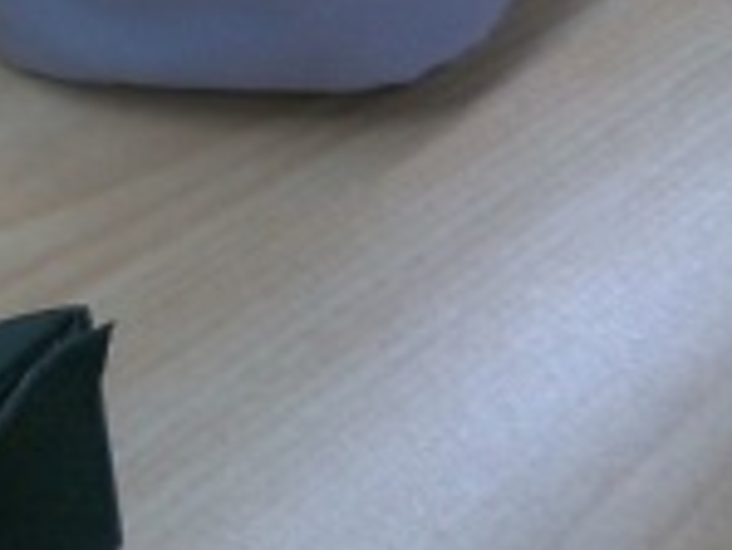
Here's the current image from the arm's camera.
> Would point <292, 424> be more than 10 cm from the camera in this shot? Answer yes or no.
yes
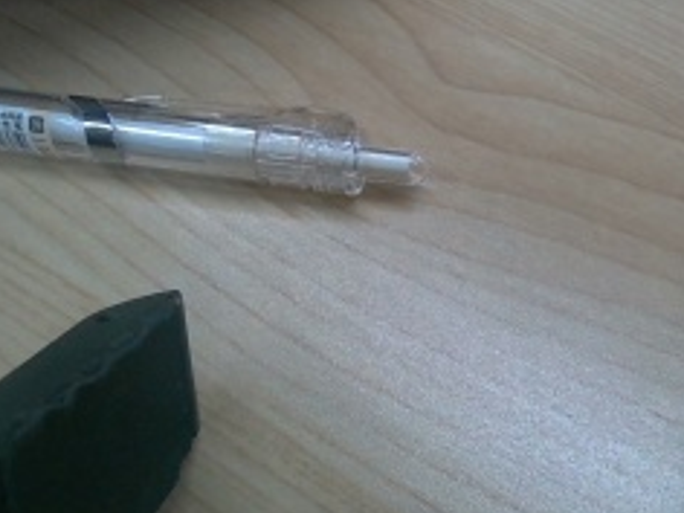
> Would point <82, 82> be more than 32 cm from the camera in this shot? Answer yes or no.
no
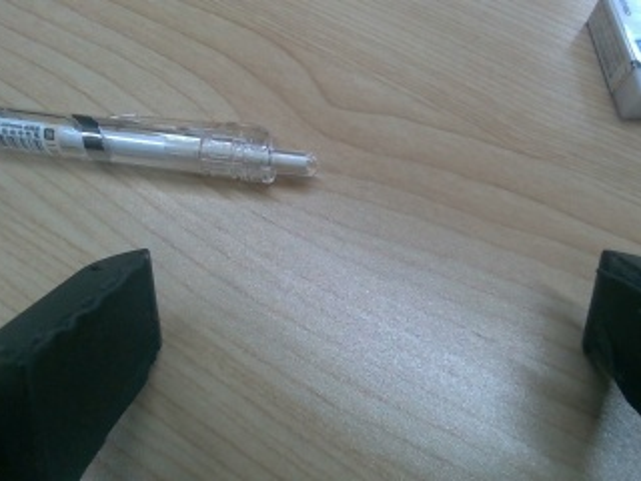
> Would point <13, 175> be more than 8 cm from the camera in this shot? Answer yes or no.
yes
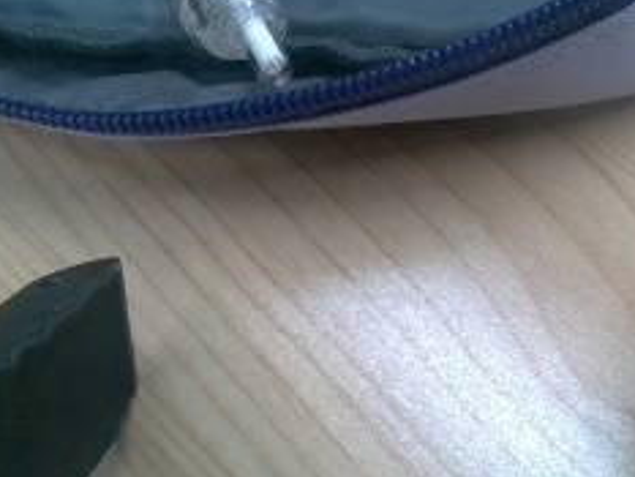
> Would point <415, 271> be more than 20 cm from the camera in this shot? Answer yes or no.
no
